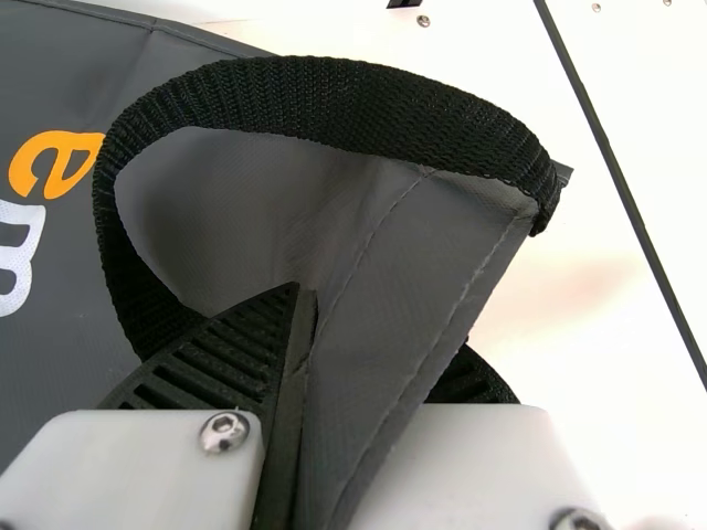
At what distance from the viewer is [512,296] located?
40.2cm

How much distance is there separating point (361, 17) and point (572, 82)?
0.839 ft

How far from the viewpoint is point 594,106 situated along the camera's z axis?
49.2 centimetres

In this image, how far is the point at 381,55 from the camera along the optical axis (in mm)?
415

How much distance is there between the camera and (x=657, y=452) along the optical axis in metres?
0.413

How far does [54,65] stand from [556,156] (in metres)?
0.465

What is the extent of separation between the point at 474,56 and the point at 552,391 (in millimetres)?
345

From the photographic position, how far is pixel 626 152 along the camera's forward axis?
48.9cm

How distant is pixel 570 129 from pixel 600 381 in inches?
10.51

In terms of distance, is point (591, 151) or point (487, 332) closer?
point (487, 332)

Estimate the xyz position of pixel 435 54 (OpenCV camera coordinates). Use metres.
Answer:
(0.084, -0.207, 0.437)

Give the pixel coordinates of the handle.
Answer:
[331, 106]

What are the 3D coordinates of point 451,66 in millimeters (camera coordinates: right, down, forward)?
(100, -197, 440)

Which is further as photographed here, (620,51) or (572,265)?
(620,51)

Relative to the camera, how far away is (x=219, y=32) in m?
0.367

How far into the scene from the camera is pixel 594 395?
407mm

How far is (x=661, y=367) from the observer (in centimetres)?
43.7
